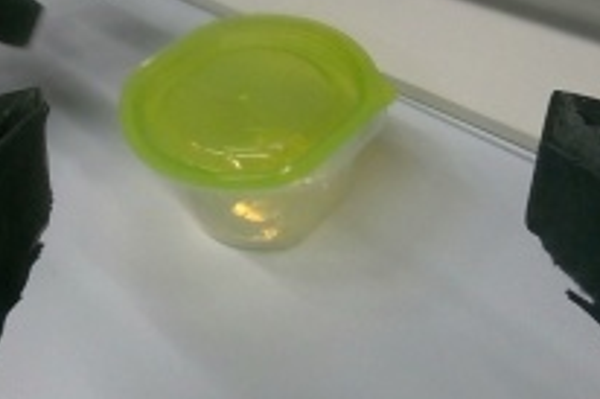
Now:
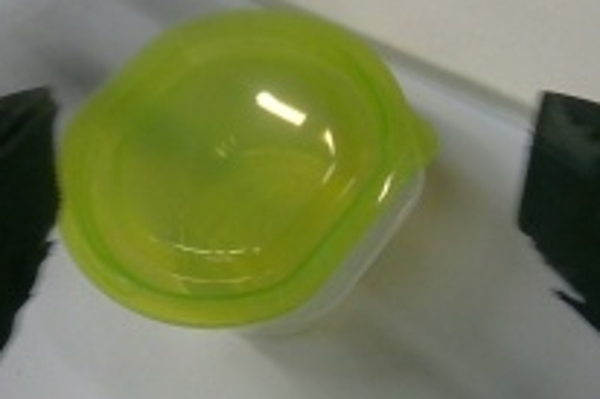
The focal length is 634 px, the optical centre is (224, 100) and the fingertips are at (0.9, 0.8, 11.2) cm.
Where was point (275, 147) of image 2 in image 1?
[281, 100]
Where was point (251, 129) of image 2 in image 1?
[263, 88]
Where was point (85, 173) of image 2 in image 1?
[144, 97]
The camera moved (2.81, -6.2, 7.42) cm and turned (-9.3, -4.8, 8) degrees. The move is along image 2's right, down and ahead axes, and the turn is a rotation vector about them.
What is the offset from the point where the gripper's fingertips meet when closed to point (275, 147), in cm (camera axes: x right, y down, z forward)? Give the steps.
In image 1: (281, 100)
Lens distortion: small
Corrected for the turn = (281, 100) rotated by (9.3, 4.8, -8) degrees = (328, -16)
Parallax in y = -16 − 147 = -163 px
Pixels from centre = -16 − 100 = -116 px
Depth = (focal length × move down − pixels from centre × move ahead) ÷ parallax = (634 × (-6.2) − (-116) × 7.42) ÷ (-163) = (-3930.8 − (-860.72)) ÷ (-163) = -3070.08 ÷ (-163) = 18.8 cm
Right of the camera = (x − centre x) × depth ÷ focal length = (275 − 224) × 18.8 ÷ 634 = 1.5 cm
Down from the camera = (y − centre y) × depth ÷ focal length = (147 − 100) × 18.8 ÷ 634 = 1.4 cm
Offset = (right, down, depth) − fingertips = (1.5, 1.4, 18.8) − (0.9, 0.8, 11.2) = (0.6, 0.6, 7.6) cm
Would the fingertips close on that exact spot? no
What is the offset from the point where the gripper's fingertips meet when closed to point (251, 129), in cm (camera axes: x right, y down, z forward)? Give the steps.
In image 1: (263, 88)
Lens distortion: small
Corrected for the turn = (263, 88) rotated by (9.3, 4.8, -8) degrees = (308, -26)
Parallax in y = -26 − 129 = -155 px
Pixels from centre = -26 − 100 = -126 px
Depth = (focal length × move down − pixels from centre × move ahead) ÷ parallax = (634 × (-6.2) − (-126) × 7.42) ÷ (-155) = (-3930.8 − (-934.92)) ÷ (-155) = -2995.88 ÷ (-155) = 19.3 cm
Right of the camera = (x − centre x) × depth ÷ focal length = (251 − 224) × 19.3 ÷ 634 = 0.8 cm
Down from the camera = (y − centre y) × depth ÷ focal length = (129 − 100) × 19.3 ÷ 634 = 0.9 cm
Offset = (right, down, depth) − fingertips = (0.8, 0.9, 19.3) − (0.9, 0.8, 11.2) = (-0.1, 0.1, 8.1) cm
Would the fingertips close on that exact spot? no
